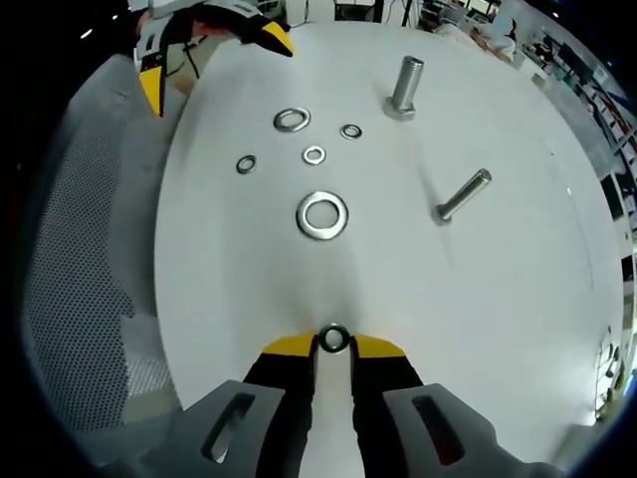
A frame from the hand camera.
What's the camera's distance to the point at (321, 258) (mm)?
135 millimeters

How far is the point at (203, 322) to the small washer near (334, 338) (mm)?
92 millimeters

Estimate the distance between the camera and the small washer near (334, 338). Report lengths in mm.
121 millimeters

what depth is the point at (409, 178) at
Report lengths in mm.
151 millimeters

Please determine how far apart the point at (324, 351) and the point at (203, 252) are. Report lengths in mm.
110 millimeters

What depth would a depth sensor at the camera report for the point at (203, 252) (mm)?
137 millimeters

